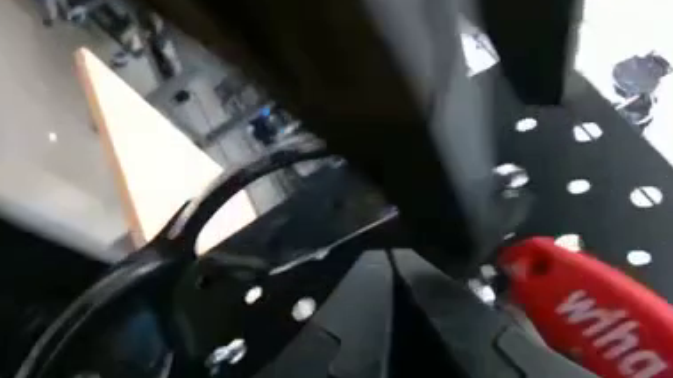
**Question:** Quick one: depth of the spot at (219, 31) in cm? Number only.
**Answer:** 7.6

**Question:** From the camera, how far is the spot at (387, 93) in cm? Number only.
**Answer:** 7.4

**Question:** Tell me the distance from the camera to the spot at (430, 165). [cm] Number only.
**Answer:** 8.5

